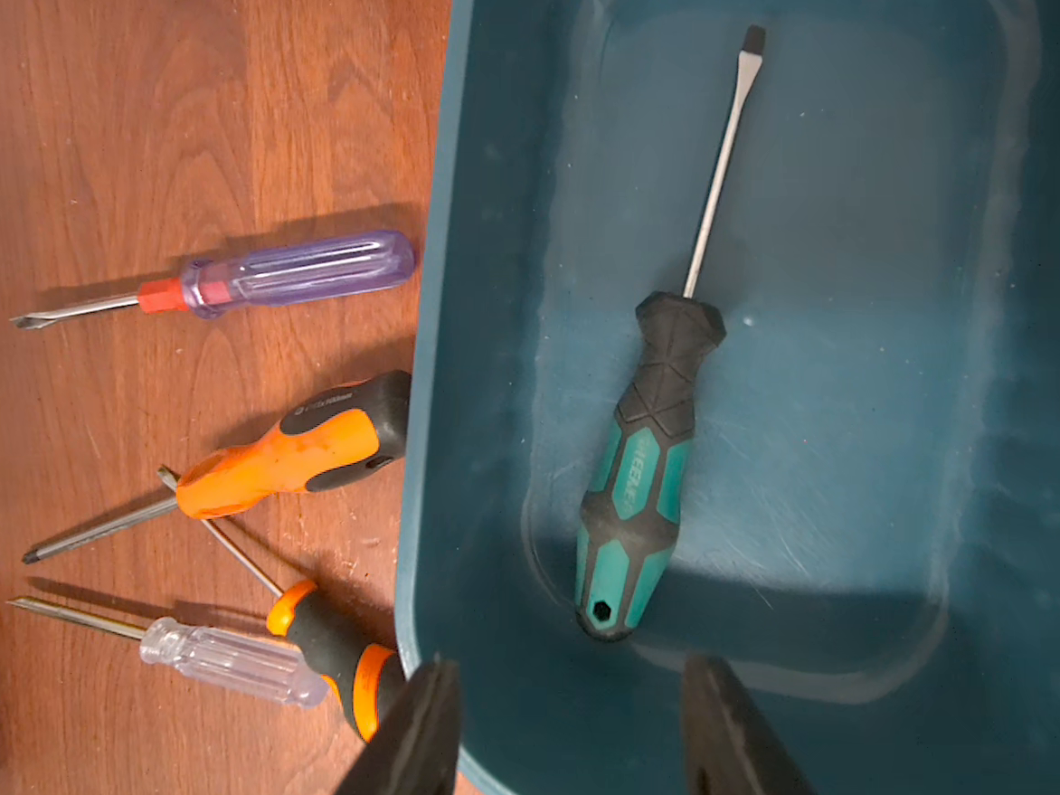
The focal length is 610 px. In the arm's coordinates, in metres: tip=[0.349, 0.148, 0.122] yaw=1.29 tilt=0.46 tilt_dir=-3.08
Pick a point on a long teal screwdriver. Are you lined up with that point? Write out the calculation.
Long teal screwdriver: pixel (626, 540)
Where the gripper would land: (634, 537)
Offset right in the picture ~ -0.003 m
Offset up in the picture ~ -0.001 m
Picture right, in the arm's axes = (cos(yaw), sin(yaw)) = (cos(1.29), sin(1.29)) = (0.277, 0.961)
Picture up, in the arm's axes = (-sin(yaw), cos(yaw)) = (-0.961, 0.277)
Move = offset right * picture right + offset up * picture up = -0.003 * (0.277, 0.961) + (-0.001) * (-0.961, 0.277) = (0.000, -0.003) m
New position = tip + move = (0.349, 0.148) + (0.000, -0.003) = (0.349, 0.145) m
Length of the move = sqrt(0.000**2 + (-0.003)**2) = 0.003 m
Lined up (within 0.02 m)? 0.003 < 0.02, so yes
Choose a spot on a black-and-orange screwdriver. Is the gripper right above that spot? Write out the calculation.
Black-and-orange screwdriver: pixel (361, 668)
Where the gripper would land: (634, 537)
Offset right in the picture ~ -0.093 m
Offset up in the picture ~ -0.052 m
Picture right, in the arm's axes = (cos(yaw), sin(yaw)) = (cos(1.29), sin(1.29)) = (0.277, 0.961)
Picture up, in the arm's axes = (-sin(yaw), cos(yaw)) = (-0.961, 0.277)
Move = offset right * picture right + offset up * picture up = -0.093 * (0.277, 0.961) + (-0.052) * (-0.961, 0.277) = (0.024, -0.104) m
New position = tip + move = (0.349, 0.148) + (0.024, -0.104) = (0.373, 0.044) m
Length of the move = sqrt(0.024**2 + (-0.104)**2) = 0.107 m
Lined up (within 0.02 m)? 0.107 >= 0.02, so no
